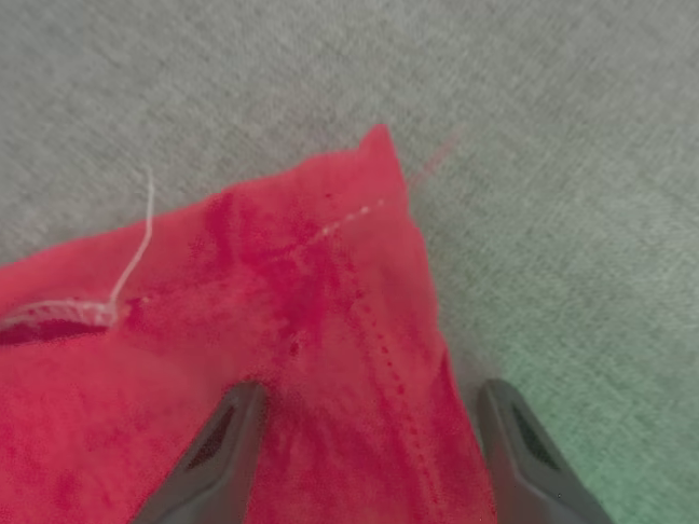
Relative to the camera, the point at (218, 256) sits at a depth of 11 cm.
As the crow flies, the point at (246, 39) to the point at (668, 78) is 10 cm.
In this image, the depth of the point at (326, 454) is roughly 10 cm.
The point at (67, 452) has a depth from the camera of 10 cm.
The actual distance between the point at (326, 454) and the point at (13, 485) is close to 6 cm.
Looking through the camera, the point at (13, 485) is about 10 cm away.
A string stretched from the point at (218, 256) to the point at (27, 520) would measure 6 cm.
